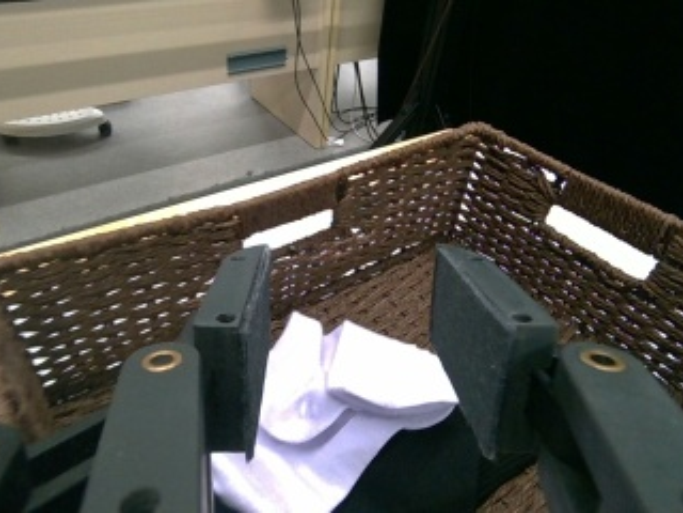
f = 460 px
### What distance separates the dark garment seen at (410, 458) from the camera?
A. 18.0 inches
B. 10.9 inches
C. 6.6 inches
B

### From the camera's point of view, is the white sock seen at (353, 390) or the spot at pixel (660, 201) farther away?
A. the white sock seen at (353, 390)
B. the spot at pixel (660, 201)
B

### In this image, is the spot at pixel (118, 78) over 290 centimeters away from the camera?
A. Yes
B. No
B

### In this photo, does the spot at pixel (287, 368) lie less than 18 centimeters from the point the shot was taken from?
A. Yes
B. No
B

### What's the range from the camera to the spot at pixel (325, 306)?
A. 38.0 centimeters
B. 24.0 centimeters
A

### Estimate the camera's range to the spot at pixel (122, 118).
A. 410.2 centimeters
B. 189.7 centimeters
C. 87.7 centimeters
B

